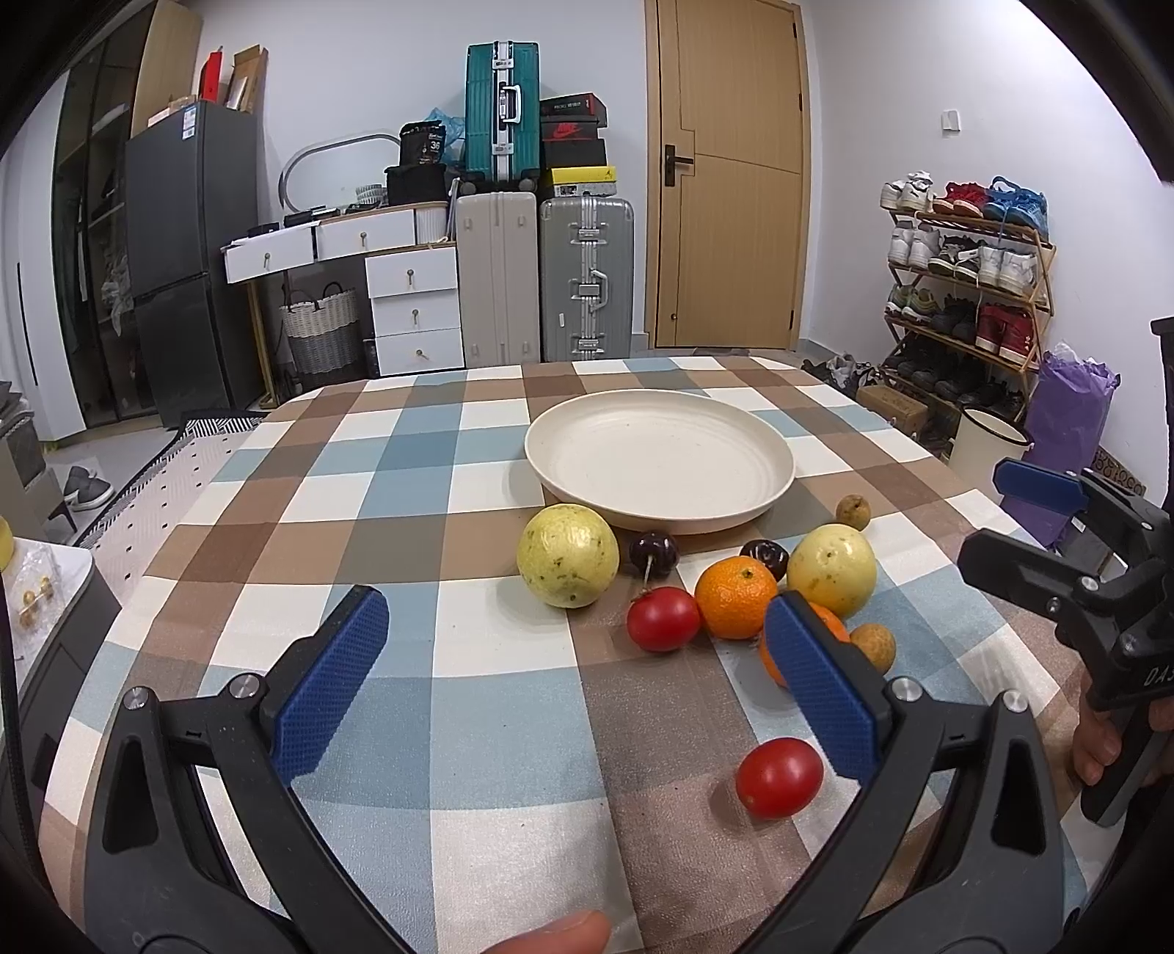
I need to know which of the red round tomato seen at x=662, y=617 and the cream plate is farther from the camera. -> The cream plate.
Planning a pinch grasp on the large pale yellow-green round fruit seen at x=569, y=551: how wide is it? No need to be exact. -> Approximately 47 mm.
If I'm looking through this camera, how far away is the large pale yellow-green round fruit seen at x=569, y=551? No need to be exact. -> Approximately 197 mm.
